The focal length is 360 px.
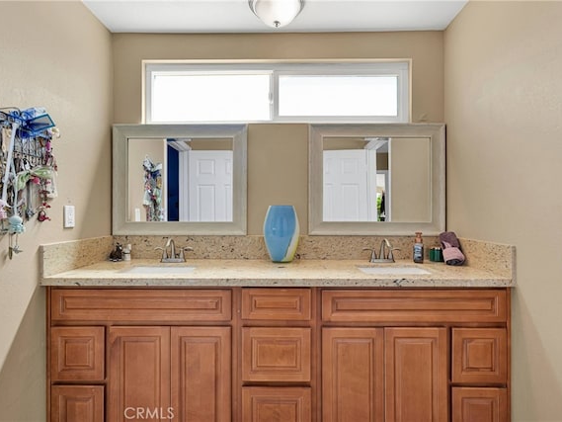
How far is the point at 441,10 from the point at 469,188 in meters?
1.05

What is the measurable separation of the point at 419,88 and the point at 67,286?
2316mm

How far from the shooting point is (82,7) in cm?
198

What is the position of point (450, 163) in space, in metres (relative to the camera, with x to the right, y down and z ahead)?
(1.06, -0.30, 2.29)

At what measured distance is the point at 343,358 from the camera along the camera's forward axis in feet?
5.52

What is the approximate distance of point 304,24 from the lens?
2239 mm

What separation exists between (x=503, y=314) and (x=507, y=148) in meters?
0.77

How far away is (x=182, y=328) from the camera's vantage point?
1.68 meters

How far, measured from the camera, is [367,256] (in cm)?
232

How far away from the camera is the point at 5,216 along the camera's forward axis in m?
1.35

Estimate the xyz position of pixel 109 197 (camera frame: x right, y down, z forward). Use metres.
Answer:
(-1.10, -0.09, 2.29)

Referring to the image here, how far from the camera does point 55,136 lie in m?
1.69

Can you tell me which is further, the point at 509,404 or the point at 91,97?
the point at 91,97

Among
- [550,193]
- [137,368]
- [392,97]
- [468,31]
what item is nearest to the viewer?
[550,193]

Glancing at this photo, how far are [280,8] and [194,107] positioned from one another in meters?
0.84

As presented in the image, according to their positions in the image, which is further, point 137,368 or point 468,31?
point 468,31

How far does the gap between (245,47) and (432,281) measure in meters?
1.79

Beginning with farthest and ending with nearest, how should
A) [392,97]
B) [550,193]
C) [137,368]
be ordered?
1. [392,97]
2. [137,368]
3. [550,193]

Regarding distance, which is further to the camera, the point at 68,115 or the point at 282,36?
the point at 282,36

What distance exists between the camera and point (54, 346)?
1668mm

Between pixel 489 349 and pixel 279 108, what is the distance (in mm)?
1789

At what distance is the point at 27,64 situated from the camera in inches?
60.4

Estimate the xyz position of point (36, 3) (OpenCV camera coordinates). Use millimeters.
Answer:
(-1089, -921, 1577)
